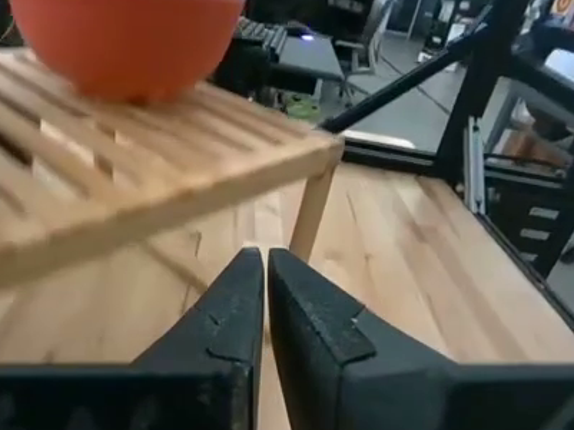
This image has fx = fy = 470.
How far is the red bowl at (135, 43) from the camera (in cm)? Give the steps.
Physical size ≈ 12.2 cm
Opposite edges: (19, 27), (223, 53)
Size in pixels = √((223 - 19)² + (53 - 27)²) = 206 px
Distance = focal length · physical size / size in pixels = 470 · 12.2 / 206 = 27.8 cm
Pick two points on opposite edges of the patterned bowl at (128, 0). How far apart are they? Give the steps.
Physical size ≈ 13.0 cm
Opposite edges: (13, 12), (238, 12)
Size in pixels = 238 - 13 = 225 px
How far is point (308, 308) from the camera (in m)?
0.074
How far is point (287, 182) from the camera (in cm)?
28.2
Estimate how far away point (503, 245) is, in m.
0.597
